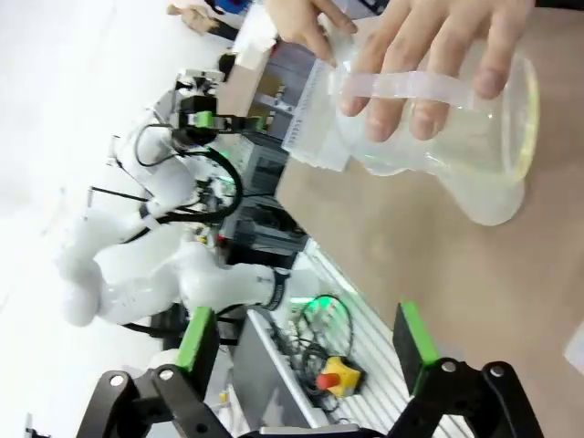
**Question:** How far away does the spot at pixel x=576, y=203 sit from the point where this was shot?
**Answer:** around 28.9 cm

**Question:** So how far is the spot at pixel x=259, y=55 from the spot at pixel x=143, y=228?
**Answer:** around 119.1 cm

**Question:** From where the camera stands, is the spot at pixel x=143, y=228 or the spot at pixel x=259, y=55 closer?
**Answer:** the spot at pixel x=143, y=228

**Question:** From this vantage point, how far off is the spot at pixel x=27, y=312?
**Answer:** around 232.3 cm

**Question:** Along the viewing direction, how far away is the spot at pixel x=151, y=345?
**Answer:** around 283.6 cm

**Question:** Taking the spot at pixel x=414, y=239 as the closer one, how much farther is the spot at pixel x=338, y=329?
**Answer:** around 31.1 cm

